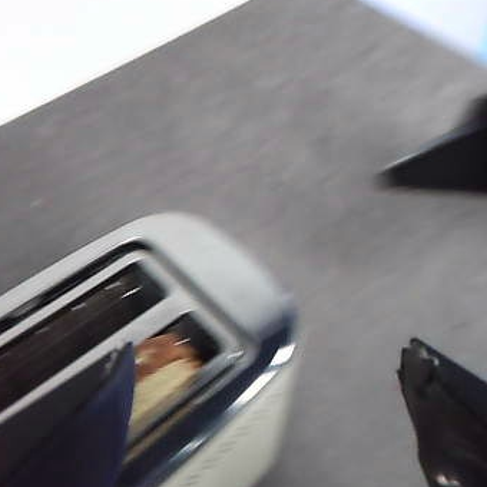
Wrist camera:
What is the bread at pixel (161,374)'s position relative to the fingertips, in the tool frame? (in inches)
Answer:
2.4 left, then 5.3 down, then 8.0 forward
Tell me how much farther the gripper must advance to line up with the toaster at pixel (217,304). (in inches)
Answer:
9.8
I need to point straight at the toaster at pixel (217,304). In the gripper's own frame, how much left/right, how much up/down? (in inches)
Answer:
1.3 left, then 4.4 down
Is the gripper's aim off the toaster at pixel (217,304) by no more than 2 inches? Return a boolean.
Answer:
False
